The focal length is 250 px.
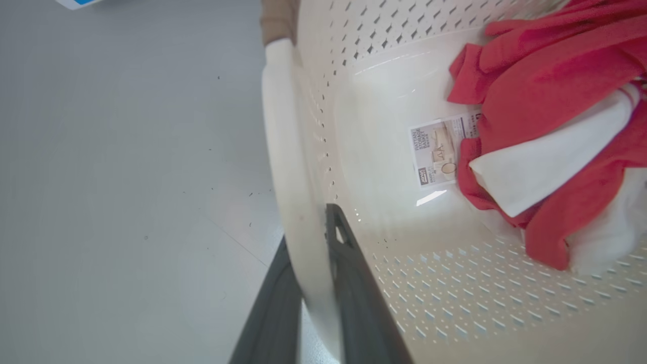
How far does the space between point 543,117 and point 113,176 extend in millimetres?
375

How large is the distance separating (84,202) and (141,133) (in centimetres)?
10.0

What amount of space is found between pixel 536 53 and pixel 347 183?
165mm

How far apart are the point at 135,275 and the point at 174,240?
6.1 centimetres

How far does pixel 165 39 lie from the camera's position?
0.237 metres

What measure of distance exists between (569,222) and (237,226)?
276 millimetres

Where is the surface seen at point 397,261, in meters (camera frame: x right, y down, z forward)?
(0.065, 0.074, 0.212)

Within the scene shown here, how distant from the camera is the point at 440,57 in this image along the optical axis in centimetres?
20.8

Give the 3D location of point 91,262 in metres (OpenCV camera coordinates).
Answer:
(-0.251, 0.095, 0.258)

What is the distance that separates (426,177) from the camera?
0.225m

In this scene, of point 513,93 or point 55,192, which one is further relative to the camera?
point 55,192

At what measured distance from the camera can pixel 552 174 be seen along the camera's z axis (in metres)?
0.158

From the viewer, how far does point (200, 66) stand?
24.1 centimetres

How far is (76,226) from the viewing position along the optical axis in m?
0.255

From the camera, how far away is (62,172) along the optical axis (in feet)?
0.817

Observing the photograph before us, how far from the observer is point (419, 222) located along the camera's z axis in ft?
0.743

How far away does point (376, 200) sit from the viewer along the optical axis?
22.6 cm

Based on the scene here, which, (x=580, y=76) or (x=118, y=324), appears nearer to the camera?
(x=580, y=76)

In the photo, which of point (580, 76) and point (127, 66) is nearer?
point (580, 76)

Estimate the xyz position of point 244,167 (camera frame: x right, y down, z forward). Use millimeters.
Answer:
(-79, -8, 253)

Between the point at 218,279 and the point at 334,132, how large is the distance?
0.200m
